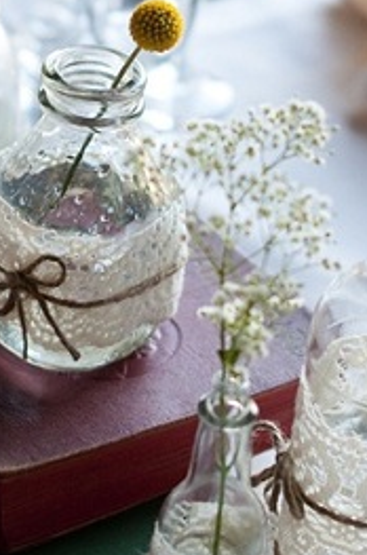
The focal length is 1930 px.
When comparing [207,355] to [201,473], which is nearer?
[201,473]

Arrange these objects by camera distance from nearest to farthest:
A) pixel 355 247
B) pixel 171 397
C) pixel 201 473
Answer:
1. pixel 201 473
2. pixel 171 397
3. pixel 355 247

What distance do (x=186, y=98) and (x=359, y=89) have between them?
14cm

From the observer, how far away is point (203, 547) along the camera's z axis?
0.90 m

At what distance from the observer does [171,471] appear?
1.04 meters

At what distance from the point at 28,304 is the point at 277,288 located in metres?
0.22

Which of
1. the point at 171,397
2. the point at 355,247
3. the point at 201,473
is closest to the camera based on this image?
the point at 201,473

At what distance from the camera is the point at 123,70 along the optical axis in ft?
3.18

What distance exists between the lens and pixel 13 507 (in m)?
0.98

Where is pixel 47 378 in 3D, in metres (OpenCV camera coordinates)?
(-0.07, 0.05, 1.04)

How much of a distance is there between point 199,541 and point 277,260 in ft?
1.38

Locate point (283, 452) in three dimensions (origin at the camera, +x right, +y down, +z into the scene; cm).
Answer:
(5, 9, 97)

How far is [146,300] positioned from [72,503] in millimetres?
118

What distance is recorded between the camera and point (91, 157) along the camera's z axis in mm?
1027

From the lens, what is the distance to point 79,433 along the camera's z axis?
1.01 metres

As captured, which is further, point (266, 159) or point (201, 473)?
point (266, 159)

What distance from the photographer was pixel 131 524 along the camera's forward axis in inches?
40.7

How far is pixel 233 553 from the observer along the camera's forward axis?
0.90 m

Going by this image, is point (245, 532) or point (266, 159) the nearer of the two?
point (245, 532)

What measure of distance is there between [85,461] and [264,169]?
211 mm

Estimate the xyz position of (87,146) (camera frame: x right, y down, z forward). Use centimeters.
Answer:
(-5, -7, 102)

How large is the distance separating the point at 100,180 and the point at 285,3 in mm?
639

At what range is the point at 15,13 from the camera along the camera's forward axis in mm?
1543
